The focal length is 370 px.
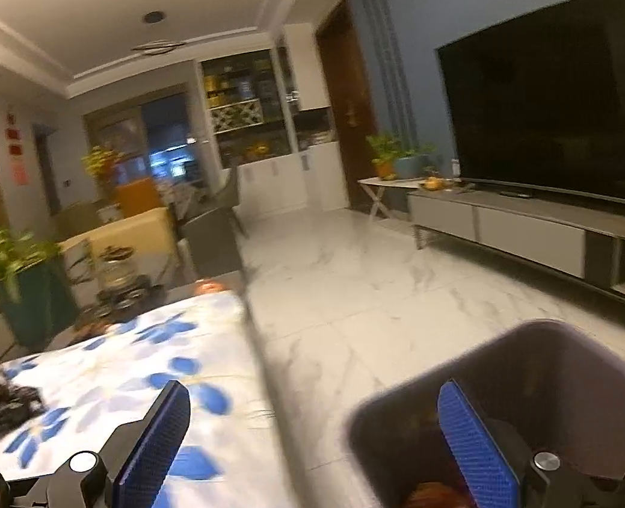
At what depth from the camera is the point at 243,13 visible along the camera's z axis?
3764 mm

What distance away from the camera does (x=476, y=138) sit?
73.82 inches

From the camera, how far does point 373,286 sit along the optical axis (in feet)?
6.459

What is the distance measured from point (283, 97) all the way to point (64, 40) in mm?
2931

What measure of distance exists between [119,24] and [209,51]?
159.1cm

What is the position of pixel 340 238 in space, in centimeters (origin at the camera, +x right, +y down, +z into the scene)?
(23.5, -12.9, 310.4)

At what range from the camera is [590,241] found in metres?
1.051

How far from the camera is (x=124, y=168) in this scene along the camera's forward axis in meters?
4.642

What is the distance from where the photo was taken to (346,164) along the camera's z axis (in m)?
4.452

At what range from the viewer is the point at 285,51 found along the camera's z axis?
4413 millimetres

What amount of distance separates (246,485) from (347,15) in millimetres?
3966

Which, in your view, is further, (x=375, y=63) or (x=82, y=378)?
(x=375, y=63)

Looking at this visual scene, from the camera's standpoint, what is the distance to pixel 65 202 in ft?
14.552

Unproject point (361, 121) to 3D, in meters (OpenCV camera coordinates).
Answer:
(0.510, -1.393, 3.723)

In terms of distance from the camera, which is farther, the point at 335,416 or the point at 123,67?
the point at 123,67

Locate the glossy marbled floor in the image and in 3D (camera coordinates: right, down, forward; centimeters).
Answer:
(375, 306), at (29.6, 24.4, 172.0)

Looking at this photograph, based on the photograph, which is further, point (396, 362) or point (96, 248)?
point (96, 248)

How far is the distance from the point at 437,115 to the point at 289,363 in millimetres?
2004
